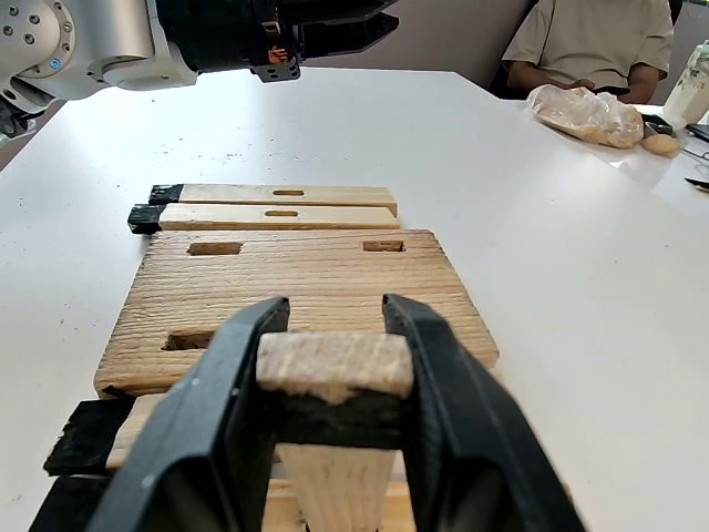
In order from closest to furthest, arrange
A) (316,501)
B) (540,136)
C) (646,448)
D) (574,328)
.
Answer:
(316,501), (646,448), (574,328), (540,136)

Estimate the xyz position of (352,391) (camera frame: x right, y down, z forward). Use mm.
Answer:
(1, 20, 64)

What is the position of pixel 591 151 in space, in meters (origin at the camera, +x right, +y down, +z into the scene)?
(0.363, -0.198, 0.498)

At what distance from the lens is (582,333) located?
25.3 cm

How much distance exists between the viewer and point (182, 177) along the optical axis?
14.29 inches

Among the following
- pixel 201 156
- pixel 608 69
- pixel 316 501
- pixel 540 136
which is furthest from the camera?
pixel 608 69

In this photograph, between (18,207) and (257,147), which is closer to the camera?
(18,207)

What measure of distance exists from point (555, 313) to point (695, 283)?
0.153 metres

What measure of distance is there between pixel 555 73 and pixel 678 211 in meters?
0.983

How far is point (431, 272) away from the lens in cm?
24.3

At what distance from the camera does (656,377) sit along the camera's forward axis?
0.753 ft

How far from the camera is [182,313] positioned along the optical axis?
193 mm

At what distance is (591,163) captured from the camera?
46.5 cm

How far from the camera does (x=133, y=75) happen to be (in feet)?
0.725

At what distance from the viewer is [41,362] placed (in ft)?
0.658

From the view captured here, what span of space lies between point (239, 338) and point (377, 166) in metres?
0.385

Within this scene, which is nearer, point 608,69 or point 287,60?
point 287,60

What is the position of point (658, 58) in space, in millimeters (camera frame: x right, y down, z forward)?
(989, -718, 1039)

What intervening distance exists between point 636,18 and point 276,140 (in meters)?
1.305

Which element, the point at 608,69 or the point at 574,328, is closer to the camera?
the point at 574,328

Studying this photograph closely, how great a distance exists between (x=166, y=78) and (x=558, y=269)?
13.47 inches

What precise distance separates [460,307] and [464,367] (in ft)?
0.552

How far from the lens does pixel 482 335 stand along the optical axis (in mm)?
211
